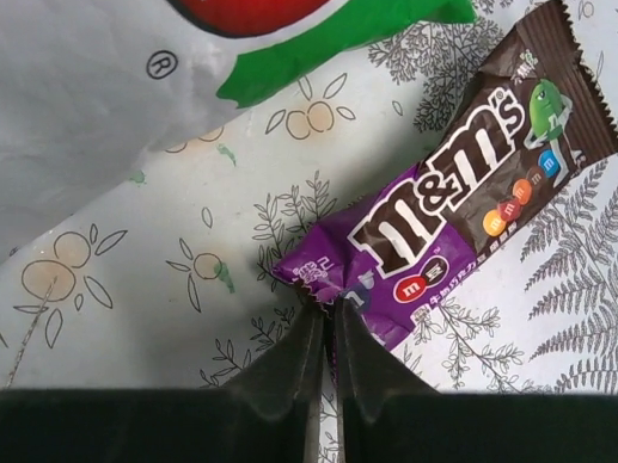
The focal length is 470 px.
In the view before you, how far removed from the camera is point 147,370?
13.9 cm

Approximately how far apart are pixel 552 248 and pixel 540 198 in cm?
4.9

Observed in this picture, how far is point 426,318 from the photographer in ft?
0.561

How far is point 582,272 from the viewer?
0.648 feet

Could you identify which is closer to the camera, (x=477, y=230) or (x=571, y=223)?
(x=477, y=230)

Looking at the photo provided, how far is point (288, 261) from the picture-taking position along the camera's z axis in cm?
13.5

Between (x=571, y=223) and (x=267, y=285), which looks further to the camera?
(x=571, y=223)

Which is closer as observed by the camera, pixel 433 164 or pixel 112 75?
pixel 112 75

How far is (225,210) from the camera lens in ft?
0.471

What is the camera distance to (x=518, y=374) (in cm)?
18.9

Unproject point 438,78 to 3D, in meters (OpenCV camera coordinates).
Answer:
(0.046, -0.054, 0.165)

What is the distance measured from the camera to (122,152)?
92 mm

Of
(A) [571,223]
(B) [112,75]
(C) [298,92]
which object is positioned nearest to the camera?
(B) [112,75]

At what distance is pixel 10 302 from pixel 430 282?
119 mm

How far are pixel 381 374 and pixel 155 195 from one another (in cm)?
8.5

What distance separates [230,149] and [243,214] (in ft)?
0.064

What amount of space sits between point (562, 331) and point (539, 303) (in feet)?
0.065

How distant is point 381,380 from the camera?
8.2 centimetres

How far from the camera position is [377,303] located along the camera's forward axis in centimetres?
14.2

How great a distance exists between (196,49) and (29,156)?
32 mm

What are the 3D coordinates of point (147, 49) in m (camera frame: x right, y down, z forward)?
(-0.025, -0.028, 0.075)

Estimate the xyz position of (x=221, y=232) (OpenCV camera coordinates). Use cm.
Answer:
(-2.6, 0.0, 14.4)

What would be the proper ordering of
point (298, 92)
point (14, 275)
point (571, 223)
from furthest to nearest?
1. point (571, 223)
2. point (298, 92)
3. point (14, 275)
